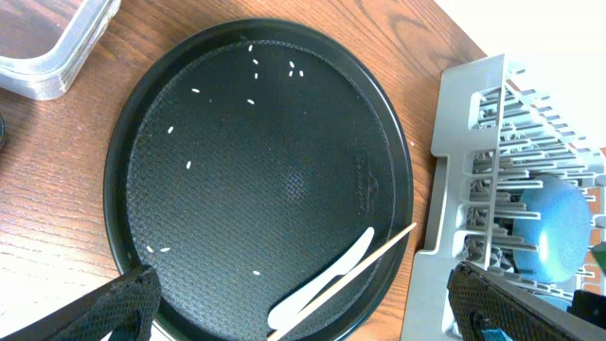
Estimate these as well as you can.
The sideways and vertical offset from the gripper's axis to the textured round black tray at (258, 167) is 1.9 inches to the left and 2.6 inches down.
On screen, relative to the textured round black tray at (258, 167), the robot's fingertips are lower.
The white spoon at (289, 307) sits 10.0 inches from the gripper's fingertips.
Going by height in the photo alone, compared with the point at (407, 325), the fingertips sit higher.
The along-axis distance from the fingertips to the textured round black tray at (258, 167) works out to 8.6 inches.
